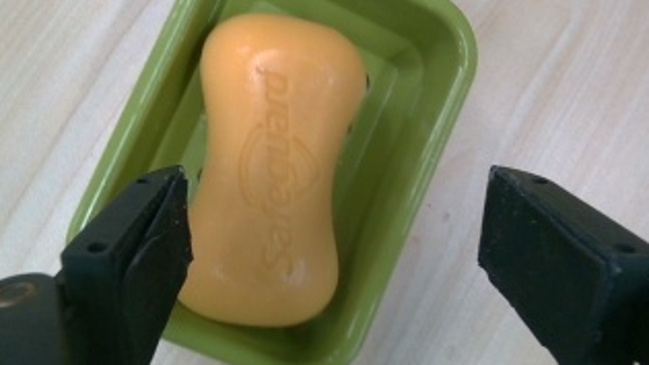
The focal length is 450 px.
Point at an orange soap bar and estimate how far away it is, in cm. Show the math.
Location: (272, 180)
Edges: (261, 324), (288, 16)
Size in the image = √((288 − 261)² + (324 − 16)²) = 309 px
Physical size ≈ 9.1 cm
Depth = focal length × physical size / size in the image = 450 × 9.1 / 309 = 13.3 cm
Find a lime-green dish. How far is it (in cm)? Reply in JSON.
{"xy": [425, 75], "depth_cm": 15.5}
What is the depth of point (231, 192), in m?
0.123
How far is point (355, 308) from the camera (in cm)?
13.7
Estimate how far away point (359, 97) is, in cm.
13.7
